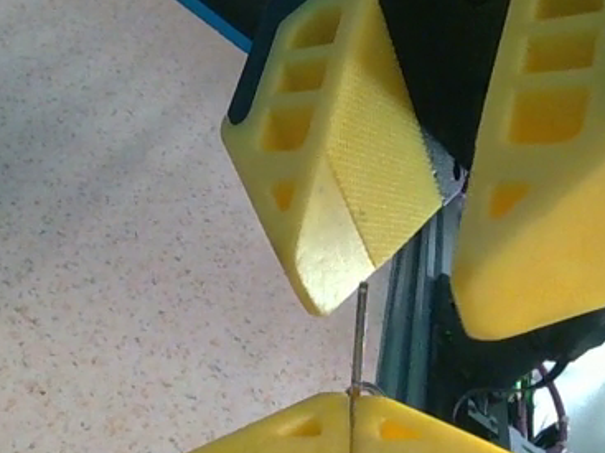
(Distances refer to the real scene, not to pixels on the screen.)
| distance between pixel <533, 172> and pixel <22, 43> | 18.0 inches |
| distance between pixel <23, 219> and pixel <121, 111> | 5.8 inches |
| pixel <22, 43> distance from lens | 18.1 inches |
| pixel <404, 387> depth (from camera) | 17.5 inches |
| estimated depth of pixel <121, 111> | 18.7 inches |
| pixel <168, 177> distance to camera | 17.8 inches |
